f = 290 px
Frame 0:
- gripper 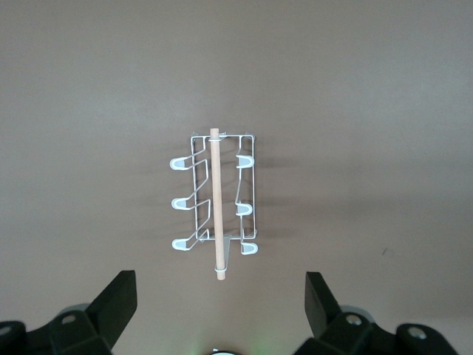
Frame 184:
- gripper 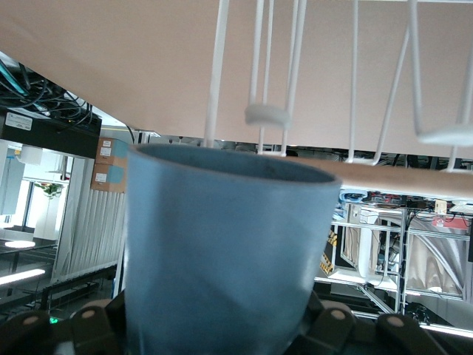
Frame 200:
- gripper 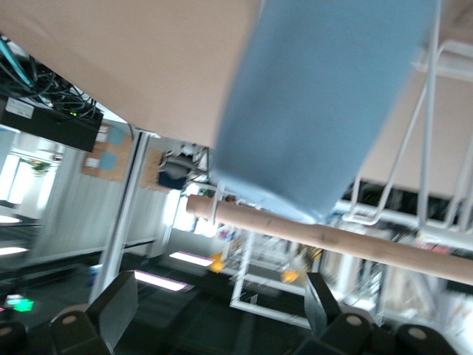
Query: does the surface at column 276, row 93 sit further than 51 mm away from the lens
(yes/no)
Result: yes
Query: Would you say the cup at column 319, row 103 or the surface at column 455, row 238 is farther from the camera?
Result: the surface at column 455, row 238
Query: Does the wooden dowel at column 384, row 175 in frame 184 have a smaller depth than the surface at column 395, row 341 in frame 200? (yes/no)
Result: no
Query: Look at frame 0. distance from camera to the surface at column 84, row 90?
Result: about 605 mm
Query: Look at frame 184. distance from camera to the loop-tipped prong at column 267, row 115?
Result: about 215 mm
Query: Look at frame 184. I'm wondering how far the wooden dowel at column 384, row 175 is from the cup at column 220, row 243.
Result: about 112 mm
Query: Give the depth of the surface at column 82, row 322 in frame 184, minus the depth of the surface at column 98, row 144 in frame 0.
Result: -522 mm
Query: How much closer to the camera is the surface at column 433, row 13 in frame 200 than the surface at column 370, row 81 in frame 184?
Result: 305 mm
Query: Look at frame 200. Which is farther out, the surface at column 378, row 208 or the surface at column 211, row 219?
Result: the surface at column 378, row 208
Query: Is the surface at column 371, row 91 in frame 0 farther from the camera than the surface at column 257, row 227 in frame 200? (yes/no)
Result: yes
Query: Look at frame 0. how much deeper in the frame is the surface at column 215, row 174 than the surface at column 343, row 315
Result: about 341 mm
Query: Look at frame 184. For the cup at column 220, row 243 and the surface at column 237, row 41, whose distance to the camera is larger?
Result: the surface at column 237, row 41
